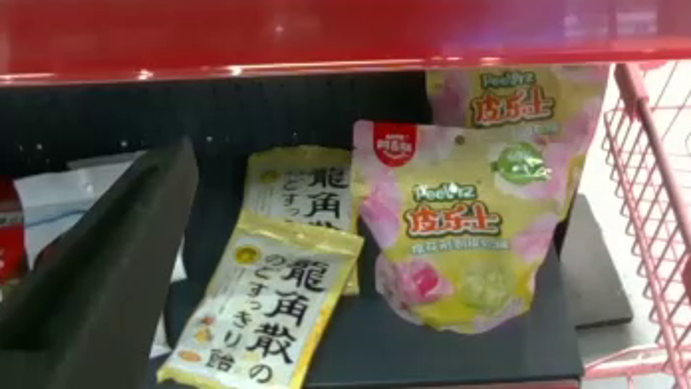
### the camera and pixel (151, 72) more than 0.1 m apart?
Yes

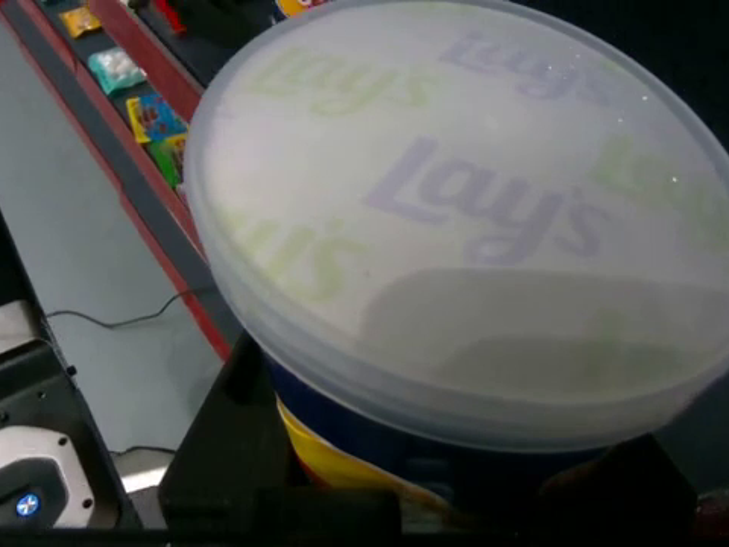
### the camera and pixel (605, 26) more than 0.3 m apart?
Yes

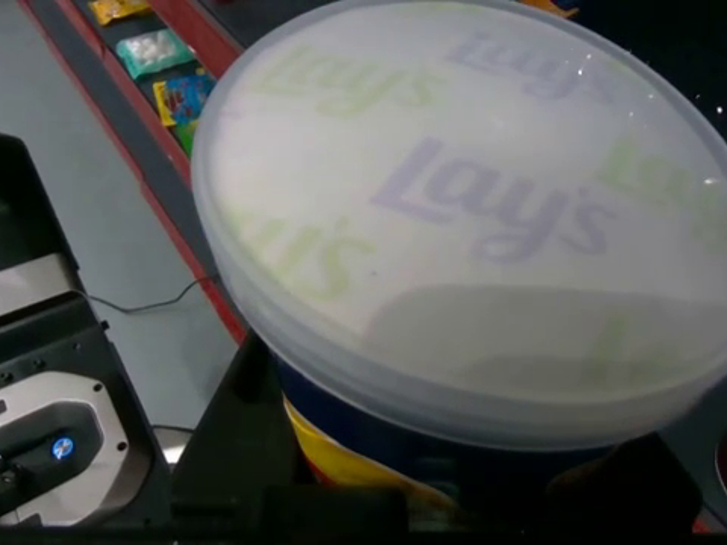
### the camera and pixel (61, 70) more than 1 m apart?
Yes

